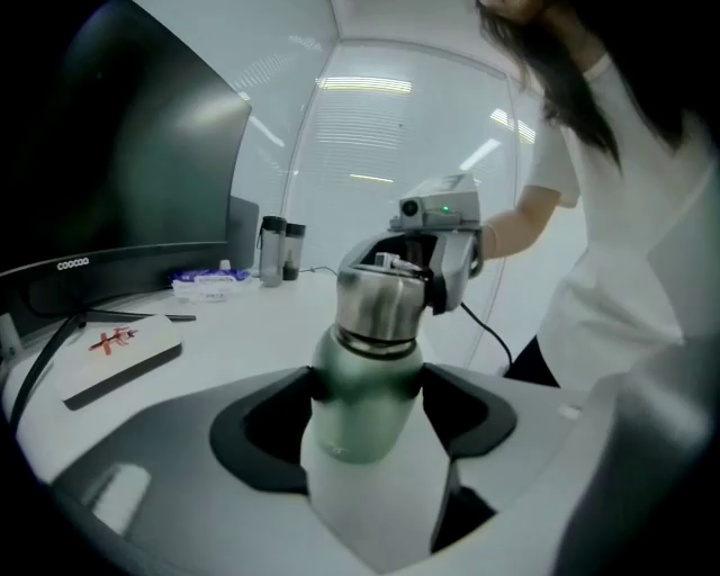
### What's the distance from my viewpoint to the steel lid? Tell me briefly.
8.4 centimeters.

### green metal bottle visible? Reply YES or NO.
YES

